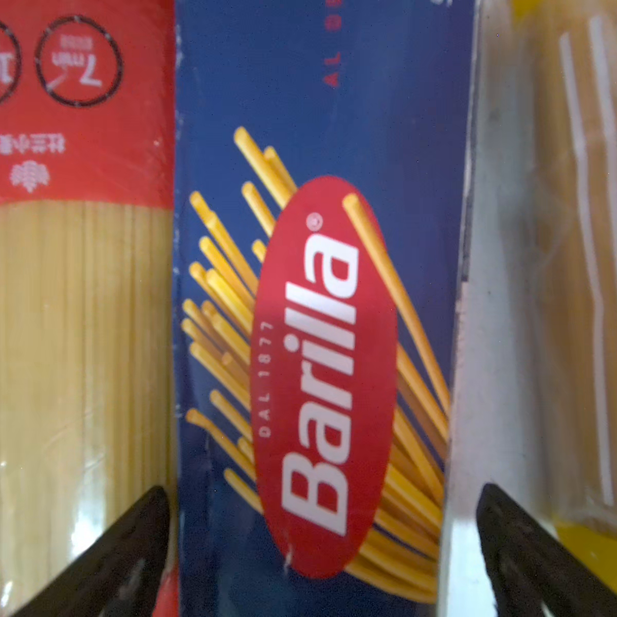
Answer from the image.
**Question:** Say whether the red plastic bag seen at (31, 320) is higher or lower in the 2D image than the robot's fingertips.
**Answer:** Higher.

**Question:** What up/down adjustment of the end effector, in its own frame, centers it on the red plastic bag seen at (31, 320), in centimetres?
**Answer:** Up 4.4 centimeters.

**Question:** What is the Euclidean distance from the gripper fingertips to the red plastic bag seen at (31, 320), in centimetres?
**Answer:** Approximately 9.2 centimeters.

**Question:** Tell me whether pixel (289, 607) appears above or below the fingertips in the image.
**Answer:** Below.

